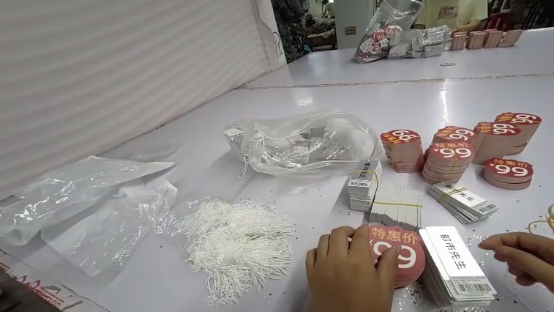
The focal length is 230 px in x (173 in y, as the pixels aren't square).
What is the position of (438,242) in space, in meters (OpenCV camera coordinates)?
(0.183, 0.131, 0.230)

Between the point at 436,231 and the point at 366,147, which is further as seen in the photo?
the point at 366,147

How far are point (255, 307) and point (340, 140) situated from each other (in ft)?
1.25

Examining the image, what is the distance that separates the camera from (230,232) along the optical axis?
1.156ft

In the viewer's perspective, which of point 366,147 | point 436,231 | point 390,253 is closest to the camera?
point 390,253

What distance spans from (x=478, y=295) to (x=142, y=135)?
1.15 metres

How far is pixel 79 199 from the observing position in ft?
1.67

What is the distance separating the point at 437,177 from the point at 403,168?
7.7 cm

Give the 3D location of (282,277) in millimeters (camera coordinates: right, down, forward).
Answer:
(8, 224, 301)

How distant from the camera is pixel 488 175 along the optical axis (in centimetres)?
35.8

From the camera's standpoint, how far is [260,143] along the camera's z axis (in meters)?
0.42

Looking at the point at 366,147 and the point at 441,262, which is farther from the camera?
the point at 366,147

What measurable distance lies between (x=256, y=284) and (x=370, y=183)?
10.00 inches

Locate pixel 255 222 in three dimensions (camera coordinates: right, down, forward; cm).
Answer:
(-3.4, 14.2, 36.6)

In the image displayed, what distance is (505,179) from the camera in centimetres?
33.6

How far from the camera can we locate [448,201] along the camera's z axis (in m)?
0.33

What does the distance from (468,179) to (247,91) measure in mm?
1145

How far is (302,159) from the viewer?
1.533 feet

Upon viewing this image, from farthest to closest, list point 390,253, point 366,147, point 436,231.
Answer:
1. point 366,147
2. point 436,231
3. point 390,253

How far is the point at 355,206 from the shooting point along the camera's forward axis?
1.202 ft

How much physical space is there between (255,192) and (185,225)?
0.15 meters

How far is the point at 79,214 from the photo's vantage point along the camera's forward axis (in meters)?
0.54
